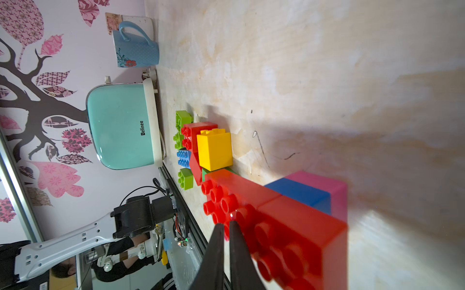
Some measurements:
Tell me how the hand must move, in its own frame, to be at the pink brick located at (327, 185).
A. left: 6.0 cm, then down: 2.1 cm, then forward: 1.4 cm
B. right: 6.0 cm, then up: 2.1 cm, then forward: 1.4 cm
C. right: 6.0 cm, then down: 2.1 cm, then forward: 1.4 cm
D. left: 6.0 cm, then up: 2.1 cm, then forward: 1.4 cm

B.

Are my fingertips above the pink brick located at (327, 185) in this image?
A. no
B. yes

A.

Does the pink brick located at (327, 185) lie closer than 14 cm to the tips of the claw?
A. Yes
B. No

A.

